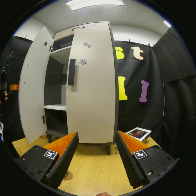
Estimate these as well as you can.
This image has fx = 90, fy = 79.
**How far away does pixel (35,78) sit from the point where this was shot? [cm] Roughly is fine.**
About 46 cm from the camera.

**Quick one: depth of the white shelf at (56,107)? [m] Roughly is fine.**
Close to 0.58 m.

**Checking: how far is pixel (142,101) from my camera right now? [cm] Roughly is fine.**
Pixel (142,101) sits about 94 cm away.

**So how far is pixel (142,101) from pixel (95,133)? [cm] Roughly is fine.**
Best guess: 82 cm.

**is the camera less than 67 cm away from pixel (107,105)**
Yes

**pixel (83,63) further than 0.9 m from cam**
No

